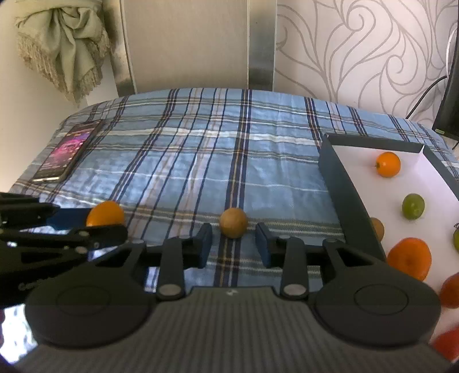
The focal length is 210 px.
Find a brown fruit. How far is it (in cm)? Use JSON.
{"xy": [233, 219], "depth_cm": 15.9}
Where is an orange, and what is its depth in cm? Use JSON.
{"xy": [387, 162], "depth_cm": 20.1}
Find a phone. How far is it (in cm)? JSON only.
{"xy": [59, 162], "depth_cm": 24.1}
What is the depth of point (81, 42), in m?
0.312
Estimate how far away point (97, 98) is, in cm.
47.7
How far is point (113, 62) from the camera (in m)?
0.411
